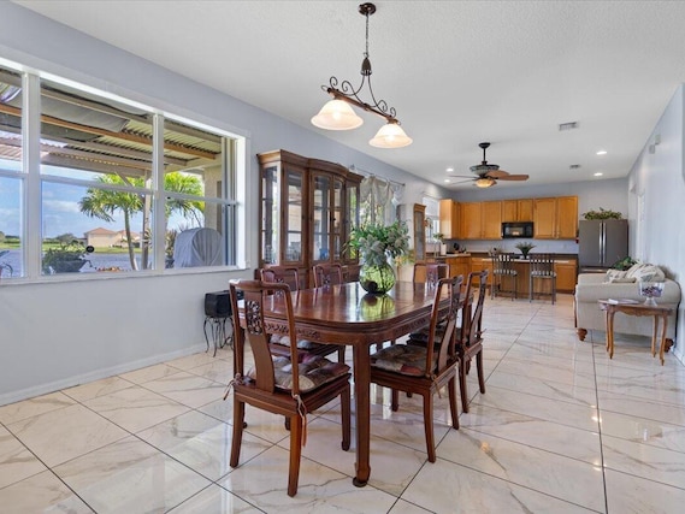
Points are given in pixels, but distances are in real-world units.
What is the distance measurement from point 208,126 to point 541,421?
3.90m

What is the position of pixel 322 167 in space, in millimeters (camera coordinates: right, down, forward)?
(-253, -1125, 4588)

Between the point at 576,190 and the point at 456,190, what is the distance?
9.40 ft

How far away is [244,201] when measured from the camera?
165 inches

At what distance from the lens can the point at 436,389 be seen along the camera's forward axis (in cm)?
191

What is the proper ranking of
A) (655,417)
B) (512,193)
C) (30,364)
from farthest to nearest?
(512,193) → (30,364) → (655,417)

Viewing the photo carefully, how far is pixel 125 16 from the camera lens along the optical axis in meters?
2.66

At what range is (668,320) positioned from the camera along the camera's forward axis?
11.9 ft

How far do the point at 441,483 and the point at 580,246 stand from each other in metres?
7.58

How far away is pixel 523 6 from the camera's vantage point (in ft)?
7.81

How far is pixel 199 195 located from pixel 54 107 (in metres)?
1.33

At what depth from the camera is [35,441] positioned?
83.3 inches

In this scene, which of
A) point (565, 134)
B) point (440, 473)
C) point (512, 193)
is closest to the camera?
point (440, 473)

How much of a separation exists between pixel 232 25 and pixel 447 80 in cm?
197

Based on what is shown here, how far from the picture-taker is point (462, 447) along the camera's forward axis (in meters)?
1.98

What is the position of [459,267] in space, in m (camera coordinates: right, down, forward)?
(2.86, 0.26, 8.73)

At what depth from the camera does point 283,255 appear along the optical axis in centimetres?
424

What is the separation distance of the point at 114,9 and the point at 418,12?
82.9 inches

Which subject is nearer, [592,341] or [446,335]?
[446,335]

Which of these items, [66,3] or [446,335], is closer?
[446,335]

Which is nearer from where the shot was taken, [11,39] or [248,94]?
[11,39]

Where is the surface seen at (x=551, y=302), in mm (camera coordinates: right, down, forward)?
(4043, 881, 6830)

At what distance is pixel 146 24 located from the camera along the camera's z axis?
275cm
